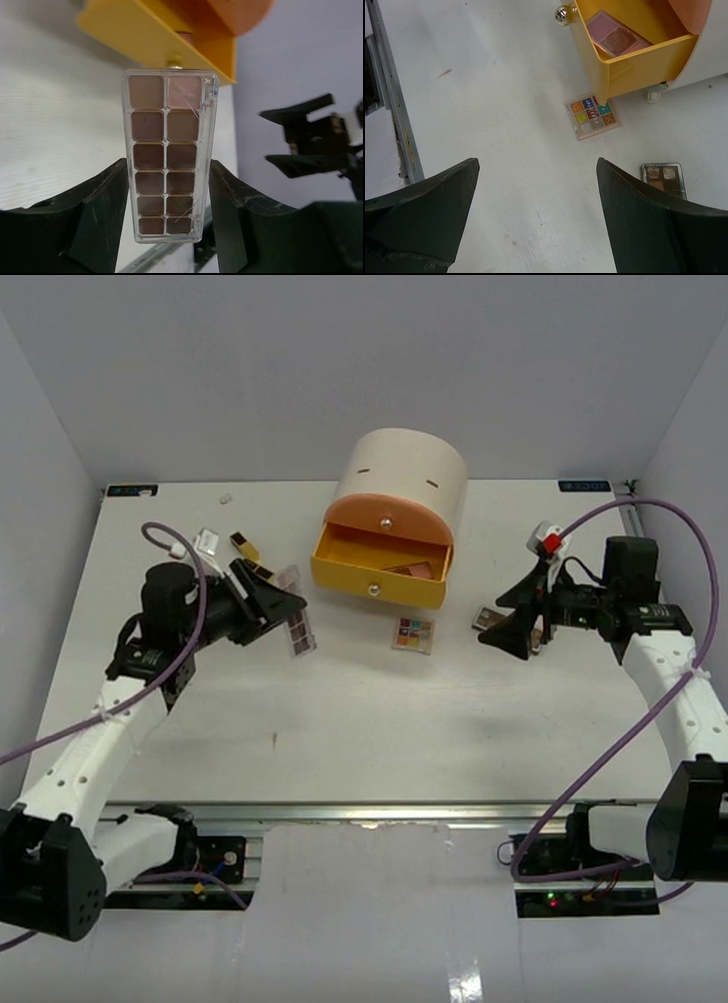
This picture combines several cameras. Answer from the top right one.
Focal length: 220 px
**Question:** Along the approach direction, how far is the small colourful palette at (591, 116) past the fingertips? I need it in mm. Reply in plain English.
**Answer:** The approach depth from the fingertips to the small colourful palette at (591, 116) is about 172 mm.

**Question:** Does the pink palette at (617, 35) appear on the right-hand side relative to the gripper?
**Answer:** yes

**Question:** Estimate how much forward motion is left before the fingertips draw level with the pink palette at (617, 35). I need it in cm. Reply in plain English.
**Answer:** Only counting the approach direction, the pink palette at (617, 35) is forward of the fingertip plane by 19.1 cm.

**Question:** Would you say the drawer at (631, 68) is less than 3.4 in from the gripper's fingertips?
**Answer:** no

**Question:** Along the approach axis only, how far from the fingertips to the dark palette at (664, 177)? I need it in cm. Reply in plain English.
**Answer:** The along-axis distance from the fingertips to the dark palette at (664, 177) works out to 7.2 cm.

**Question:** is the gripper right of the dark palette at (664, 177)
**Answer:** no

